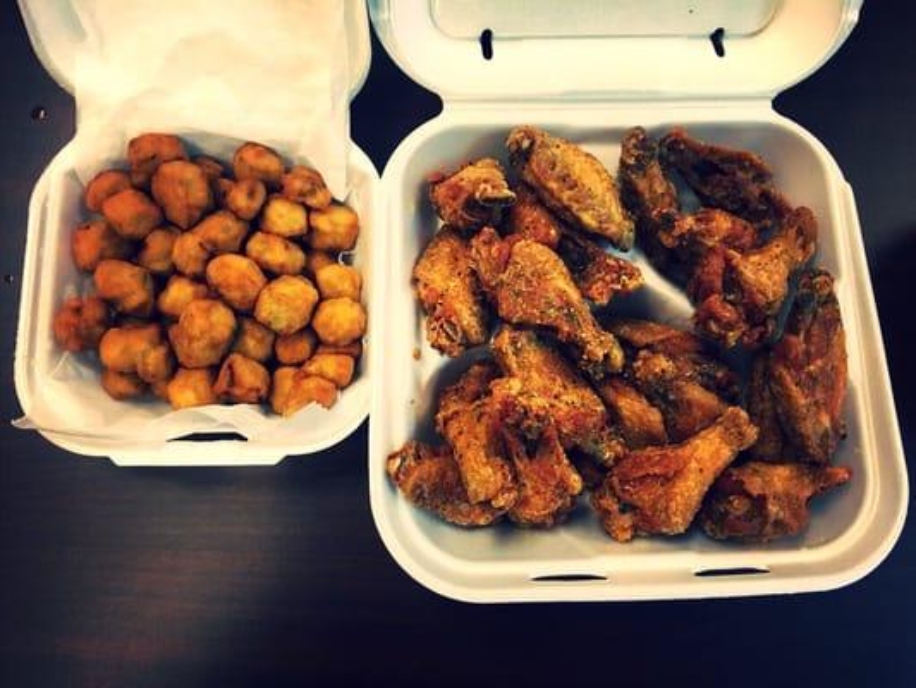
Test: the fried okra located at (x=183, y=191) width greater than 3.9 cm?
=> no
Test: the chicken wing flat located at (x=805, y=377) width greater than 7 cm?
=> no
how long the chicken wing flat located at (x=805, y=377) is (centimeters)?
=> 7.9 cm
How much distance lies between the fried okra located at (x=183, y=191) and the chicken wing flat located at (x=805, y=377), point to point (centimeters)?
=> 27.9 cm
